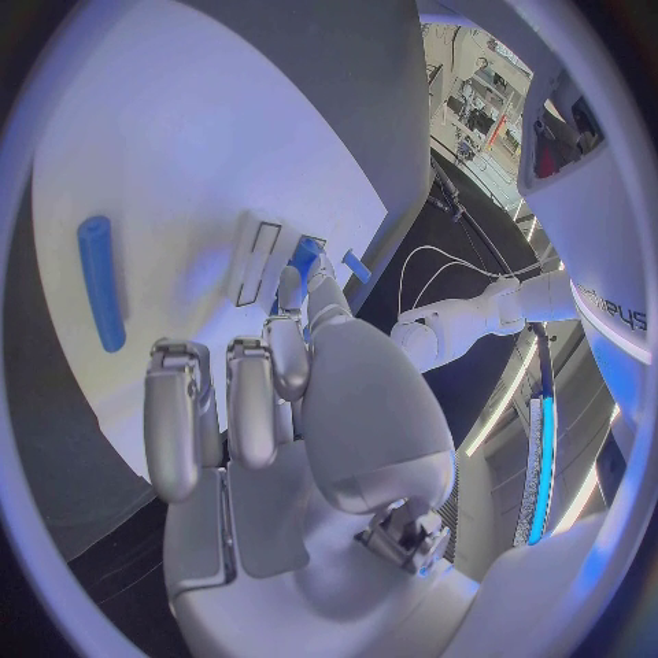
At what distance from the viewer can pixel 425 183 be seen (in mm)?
398

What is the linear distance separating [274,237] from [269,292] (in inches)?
1.59

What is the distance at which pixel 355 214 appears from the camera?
209mm

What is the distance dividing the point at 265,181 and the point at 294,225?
0.151ft

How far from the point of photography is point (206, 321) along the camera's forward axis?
0.121 meters

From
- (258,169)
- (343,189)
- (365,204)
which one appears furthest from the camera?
(365,204)

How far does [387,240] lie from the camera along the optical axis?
42.4cm

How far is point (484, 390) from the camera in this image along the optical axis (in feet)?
2.684

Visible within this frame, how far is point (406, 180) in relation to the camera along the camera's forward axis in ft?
0.905

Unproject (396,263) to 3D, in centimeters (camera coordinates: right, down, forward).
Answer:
(31.5, -21.8, 72.5)

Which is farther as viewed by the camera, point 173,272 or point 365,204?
point 365,204

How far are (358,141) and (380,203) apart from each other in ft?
0.442

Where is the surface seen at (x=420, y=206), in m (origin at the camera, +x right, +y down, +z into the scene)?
(0.326, -0.327, 0.514)

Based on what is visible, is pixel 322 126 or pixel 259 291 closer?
pixel 322 126

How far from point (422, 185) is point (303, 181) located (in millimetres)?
446

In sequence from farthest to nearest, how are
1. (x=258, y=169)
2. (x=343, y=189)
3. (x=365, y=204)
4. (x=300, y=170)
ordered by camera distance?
(x=365, y=204), (x=343, y=189), (x=300, y=170), (x=258, y=169)

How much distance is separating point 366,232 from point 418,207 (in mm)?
398

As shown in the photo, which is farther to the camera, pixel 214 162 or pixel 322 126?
pixel 322 126

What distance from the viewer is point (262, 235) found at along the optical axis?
10.4 cm

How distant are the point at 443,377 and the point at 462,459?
1.743m

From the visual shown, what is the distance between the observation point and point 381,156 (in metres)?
0.171

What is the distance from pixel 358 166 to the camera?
0.153 metres

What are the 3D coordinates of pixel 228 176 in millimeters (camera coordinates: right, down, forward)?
(-48, -62, 74)
